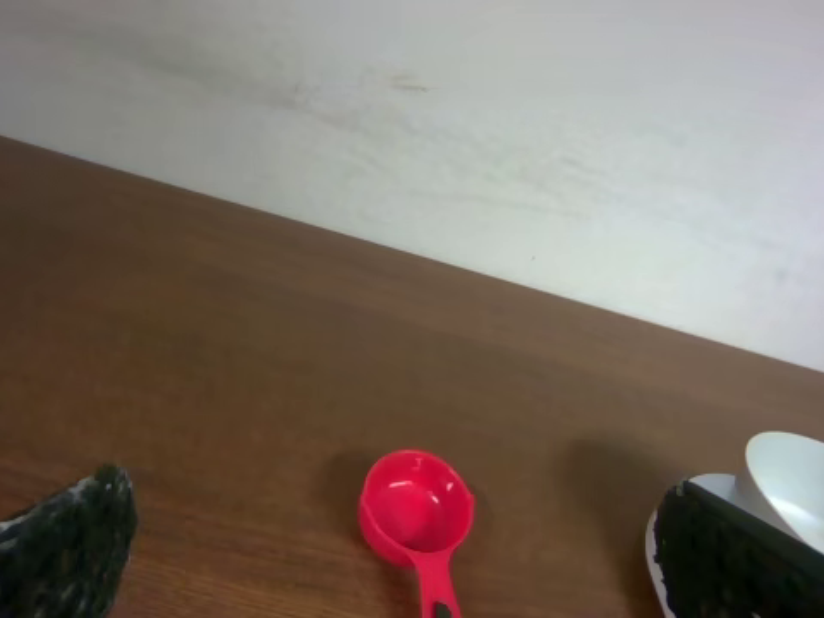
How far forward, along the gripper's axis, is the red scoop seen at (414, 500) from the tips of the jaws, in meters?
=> Around 0.162 m forward.
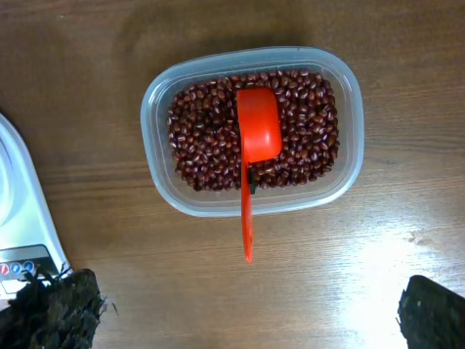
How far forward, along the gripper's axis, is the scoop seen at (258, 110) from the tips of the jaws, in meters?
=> Around 0.159 m forward.
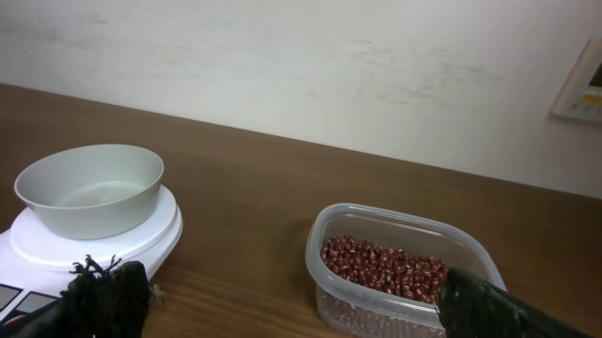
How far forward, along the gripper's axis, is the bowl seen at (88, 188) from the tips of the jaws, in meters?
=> Around 0.221 m forward.
